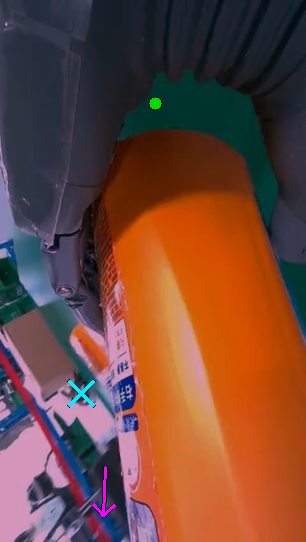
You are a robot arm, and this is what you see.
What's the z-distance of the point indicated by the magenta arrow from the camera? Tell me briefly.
Around 2.064 m.
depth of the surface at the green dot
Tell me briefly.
Around 0.230 m.
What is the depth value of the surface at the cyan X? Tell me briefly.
About 0.838 m from the camera.
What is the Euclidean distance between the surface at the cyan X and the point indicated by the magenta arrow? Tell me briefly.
The distance is about 1.921 m.
